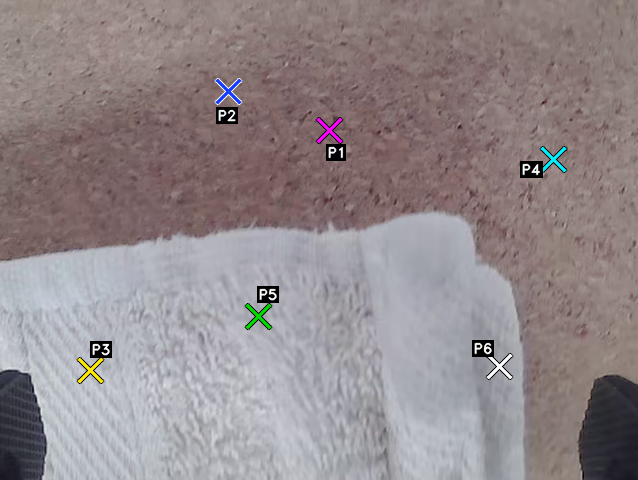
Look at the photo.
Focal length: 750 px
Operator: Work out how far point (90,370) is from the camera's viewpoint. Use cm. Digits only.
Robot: 14.0
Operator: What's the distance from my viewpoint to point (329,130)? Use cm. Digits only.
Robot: 13.8
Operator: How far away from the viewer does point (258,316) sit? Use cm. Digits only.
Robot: 13.8
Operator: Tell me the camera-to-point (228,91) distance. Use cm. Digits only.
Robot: 13.8
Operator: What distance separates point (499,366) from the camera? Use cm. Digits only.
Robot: 14.0
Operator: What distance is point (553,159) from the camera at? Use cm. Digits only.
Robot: 13.7
